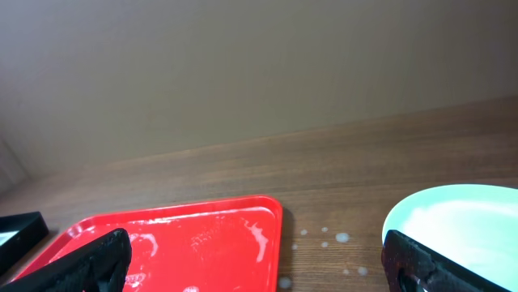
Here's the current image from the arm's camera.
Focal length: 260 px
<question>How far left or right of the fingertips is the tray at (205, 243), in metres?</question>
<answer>left by 0.072</answer>
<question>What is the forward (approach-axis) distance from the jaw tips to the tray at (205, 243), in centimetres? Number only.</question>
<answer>20.4</answer>
